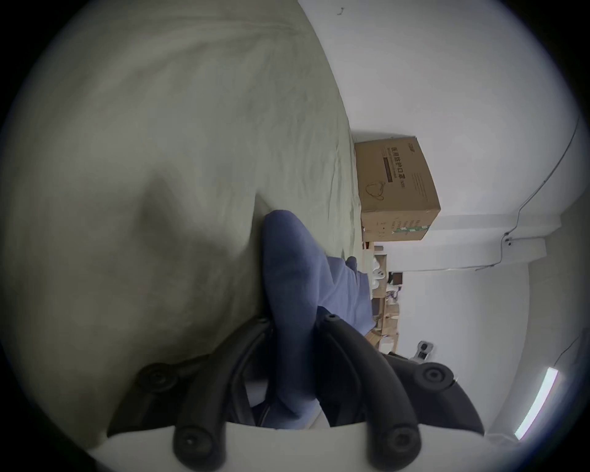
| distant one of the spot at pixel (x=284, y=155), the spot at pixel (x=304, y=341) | the spot at pixel (x=284, y=155) |
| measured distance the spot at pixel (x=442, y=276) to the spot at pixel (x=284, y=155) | 3.593 meters |
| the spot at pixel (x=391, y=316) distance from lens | 2.253 meters |
